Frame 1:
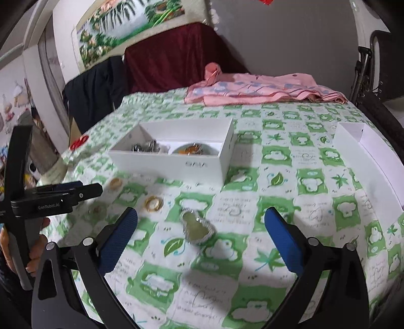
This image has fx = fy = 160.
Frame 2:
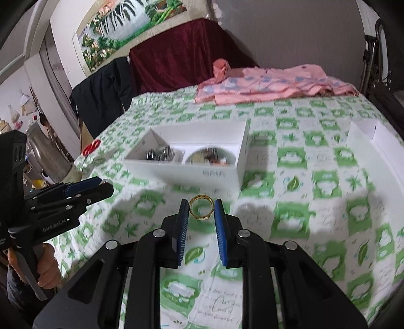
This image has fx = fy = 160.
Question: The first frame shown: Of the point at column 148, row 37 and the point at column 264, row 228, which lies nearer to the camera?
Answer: The point at column 264, row 228.

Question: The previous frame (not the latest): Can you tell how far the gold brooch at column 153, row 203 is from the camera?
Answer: 18.3 cm.

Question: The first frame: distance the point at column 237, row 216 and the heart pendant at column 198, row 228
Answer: 4.1 cm.

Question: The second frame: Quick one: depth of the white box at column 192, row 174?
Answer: 18.9 cm.

